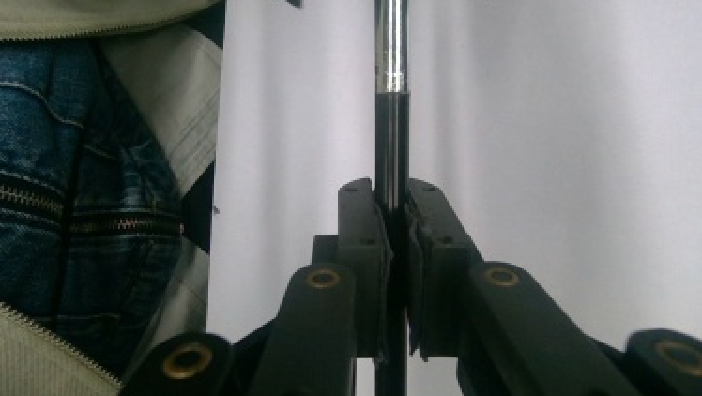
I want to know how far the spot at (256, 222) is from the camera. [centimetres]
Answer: 17.4 centimetres
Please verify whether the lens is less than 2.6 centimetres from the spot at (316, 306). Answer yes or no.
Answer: No
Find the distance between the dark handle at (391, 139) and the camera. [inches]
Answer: 3.7 inches
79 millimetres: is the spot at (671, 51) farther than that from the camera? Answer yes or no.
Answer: Yes
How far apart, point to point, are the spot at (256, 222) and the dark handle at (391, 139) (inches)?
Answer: 3.8 inches
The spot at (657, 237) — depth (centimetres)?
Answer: 16.6 centimetres
